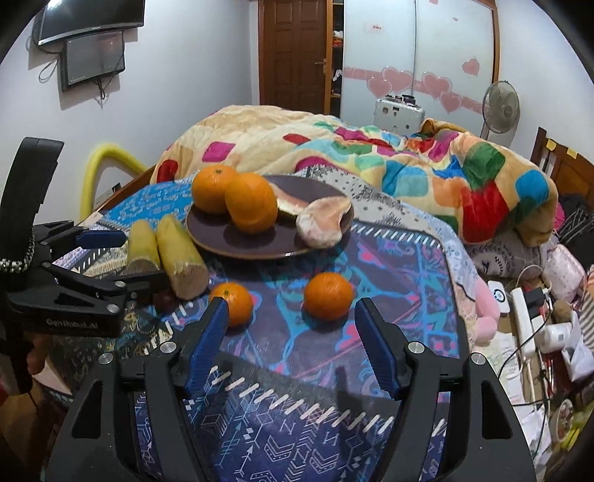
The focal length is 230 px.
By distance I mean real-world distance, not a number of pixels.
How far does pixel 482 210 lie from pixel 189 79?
2.002 m

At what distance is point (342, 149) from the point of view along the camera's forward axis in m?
0.606

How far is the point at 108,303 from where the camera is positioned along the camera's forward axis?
0.098 meters

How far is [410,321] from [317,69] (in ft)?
8.794

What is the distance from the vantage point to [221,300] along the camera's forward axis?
110mm

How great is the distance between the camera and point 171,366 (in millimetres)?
65

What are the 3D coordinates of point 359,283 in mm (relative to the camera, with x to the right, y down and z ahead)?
(62, 33, 198)

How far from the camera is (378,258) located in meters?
0.223

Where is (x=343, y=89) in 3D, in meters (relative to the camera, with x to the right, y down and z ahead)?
(0.463, -1.352, 1.602)

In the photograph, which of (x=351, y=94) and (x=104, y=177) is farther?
(x=351, y=94)

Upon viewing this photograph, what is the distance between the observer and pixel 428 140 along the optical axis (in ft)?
2.654

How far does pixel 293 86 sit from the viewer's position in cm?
215.8

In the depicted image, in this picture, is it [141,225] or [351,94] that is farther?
[351,94]

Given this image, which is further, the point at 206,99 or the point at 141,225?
the point at 206,99

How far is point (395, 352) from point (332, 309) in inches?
3.35

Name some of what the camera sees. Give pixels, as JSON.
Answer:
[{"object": "tangerines", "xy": [232, 302]}]

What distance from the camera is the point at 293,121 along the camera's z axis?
2.717 ft

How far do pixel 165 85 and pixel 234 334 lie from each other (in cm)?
176.4
